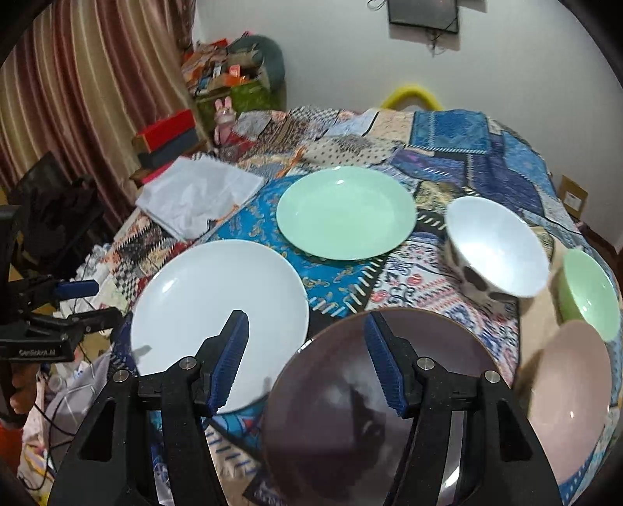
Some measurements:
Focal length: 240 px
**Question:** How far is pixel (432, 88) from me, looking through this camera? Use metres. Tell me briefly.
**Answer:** Depth: 0.988 m.

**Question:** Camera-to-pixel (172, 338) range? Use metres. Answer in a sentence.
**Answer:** That's 0.211 m.

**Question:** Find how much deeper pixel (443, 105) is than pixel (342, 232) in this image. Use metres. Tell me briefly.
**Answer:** Roughly 0.743 m.

